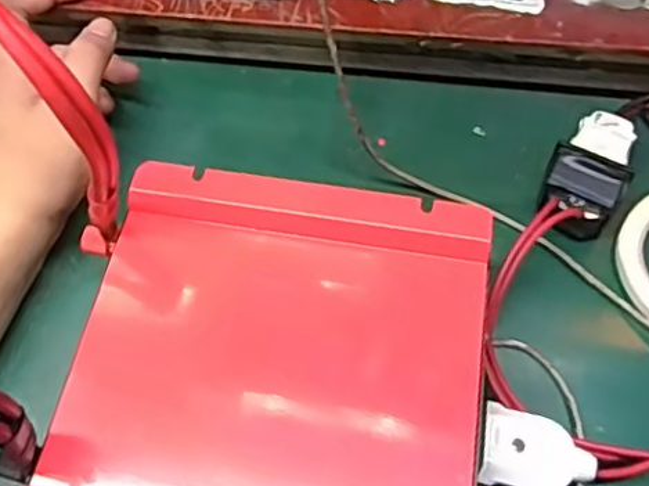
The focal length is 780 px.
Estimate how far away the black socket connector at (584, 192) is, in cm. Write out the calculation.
Edge pixels: (596, 155), (565, 236)
Real size ≈ 4.5 cm
Apparent size = √((596 - 565)² + (236 - 155)²) = 87 px
Depth = focal length × real size / apparent size = 780 × 4.5 / 87 = 40.3 cm
